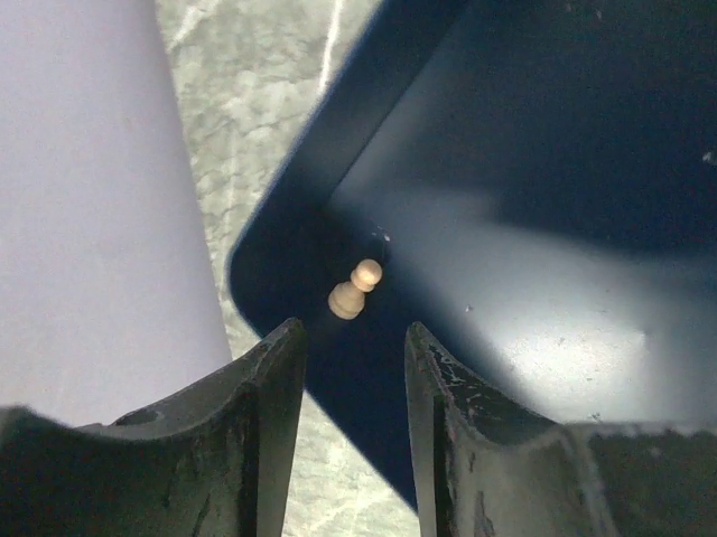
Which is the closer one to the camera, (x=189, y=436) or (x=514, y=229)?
(x=189, y=436)

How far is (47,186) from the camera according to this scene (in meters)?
0.221

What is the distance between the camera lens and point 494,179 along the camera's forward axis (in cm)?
17.1

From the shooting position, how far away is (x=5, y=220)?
20.8cm

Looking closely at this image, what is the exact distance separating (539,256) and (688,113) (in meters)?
0.062

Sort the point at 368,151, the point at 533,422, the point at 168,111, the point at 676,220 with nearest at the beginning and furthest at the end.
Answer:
the point at 533,422, the point at 676,220, the point at 368,151, the point at 168,111

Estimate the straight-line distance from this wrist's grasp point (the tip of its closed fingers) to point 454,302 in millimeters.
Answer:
61

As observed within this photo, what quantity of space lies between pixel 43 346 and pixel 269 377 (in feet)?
0.578

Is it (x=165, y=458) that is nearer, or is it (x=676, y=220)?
(x=165, y=458)

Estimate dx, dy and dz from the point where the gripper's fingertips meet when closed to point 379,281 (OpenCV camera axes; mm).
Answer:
(10, -13, 61)

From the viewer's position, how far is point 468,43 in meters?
0.161

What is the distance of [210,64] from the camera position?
0.739 ft

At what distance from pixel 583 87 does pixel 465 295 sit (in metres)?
0.085

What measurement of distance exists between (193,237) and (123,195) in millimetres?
42

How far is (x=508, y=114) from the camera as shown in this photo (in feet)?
0.530

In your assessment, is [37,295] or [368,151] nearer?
[368,151]

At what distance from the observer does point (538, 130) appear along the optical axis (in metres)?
0.158

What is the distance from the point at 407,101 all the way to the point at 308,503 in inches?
9.56

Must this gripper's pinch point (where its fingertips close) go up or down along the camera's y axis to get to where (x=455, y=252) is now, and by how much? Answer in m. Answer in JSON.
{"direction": "up", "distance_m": 0.025}

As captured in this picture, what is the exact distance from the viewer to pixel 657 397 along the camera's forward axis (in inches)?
6.51

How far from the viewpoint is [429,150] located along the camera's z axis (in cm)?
18.0

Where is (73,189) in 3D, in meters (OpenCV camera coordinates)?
(-0.133, -0.037, 0.230)

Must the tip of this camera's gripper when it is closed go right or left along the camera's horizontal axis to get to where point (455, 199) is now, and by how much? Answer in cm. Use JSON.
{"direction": "right", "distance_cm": 3.7}

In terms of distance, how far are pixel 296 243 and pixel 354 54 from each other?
0.098 metres

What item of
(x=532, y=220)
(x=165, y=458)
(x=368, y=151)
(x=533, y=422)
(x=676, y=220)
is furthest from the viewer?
(x=368, y=151)

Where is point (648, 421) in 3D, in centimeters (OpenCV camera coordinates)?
(10.5, 5.5, 16.9)

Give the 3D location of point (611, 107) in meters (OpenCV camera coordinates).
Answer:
(0.078, -0.049, 0.145)
